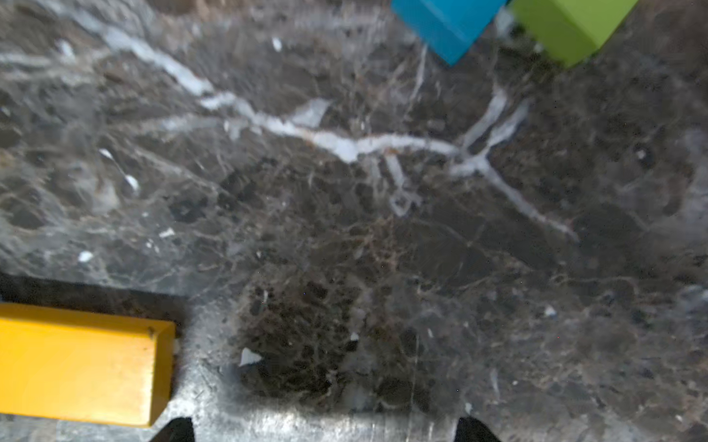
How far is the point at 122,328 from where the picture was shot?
0.095m

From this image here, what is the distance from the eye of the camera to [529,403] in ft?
0.419

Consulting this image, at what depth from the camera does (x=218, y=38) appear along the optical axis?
0.367 feet

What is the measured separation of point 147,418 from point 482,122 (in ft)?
0.478

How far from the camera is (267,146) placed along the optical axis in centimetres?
11.4

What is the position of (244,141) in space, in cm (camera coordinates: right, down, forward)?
(-3.9, -2.6, 11.3)

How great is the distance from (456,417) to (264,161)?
0.370ft

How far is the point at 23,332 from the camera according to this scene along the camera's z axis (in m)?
0.089

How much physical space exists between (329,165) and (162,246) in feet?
0.211

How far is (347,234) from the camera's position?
0.387ft

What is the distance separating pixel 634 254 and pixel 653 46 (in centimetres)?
7.0

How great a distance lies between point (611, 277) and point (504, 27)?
9.3 centimetres

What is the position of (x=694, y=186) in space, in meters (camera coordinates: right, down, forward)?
(0.124, -0.011, 0.136)

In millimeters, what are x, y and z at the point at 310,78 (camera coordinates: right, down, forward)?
(-16, -45, 116)

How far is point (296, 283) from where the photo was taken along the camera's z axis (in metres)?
0.116

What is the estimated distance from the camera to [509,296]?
0.126 metres

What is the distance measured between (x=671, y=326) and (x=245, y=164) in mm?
168

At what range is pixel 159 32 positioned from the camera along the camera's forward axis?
10.9cm
